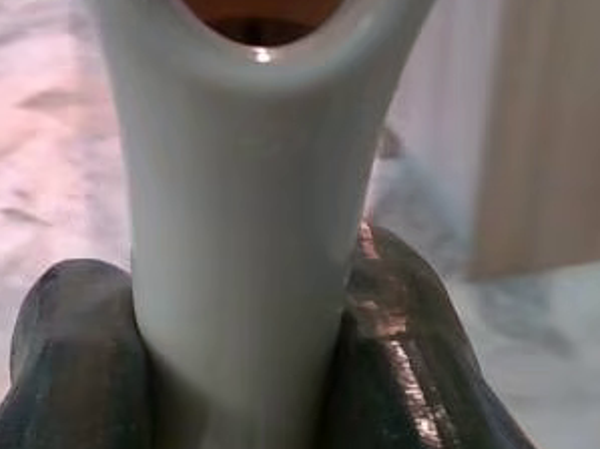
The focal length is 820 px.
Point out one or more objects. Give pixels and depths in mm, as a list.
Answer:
- upright broom (243,179): 64 mm

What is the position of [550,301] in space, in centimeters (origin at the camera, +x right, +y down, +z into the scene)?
(34.6, 10.9, 121.2)

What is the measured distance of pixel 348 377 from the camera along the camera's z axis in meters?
0.078

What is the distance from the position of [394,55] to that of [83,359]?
1.54 inches

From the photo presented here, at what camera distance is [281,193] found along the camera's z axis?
6.5 centimetres

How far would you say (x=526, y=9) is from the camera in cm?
99.9

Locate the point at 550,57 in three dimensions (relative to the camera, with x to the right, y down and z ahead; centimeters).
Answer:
(29.5, -20.0, 104.6)

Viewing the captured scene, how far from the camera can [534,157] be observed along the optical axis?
3.726 feet

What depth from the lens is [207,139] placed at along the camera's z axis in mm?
64

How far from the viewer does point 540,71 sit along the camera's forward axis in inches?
41.53

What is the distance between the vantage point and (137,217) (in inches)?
3.06

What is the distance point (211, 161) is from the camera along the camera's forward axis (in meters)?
0.065

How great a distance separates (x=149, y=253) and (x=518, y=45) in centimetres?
101.2

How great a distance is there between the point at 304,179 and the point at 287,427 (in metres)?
0.030
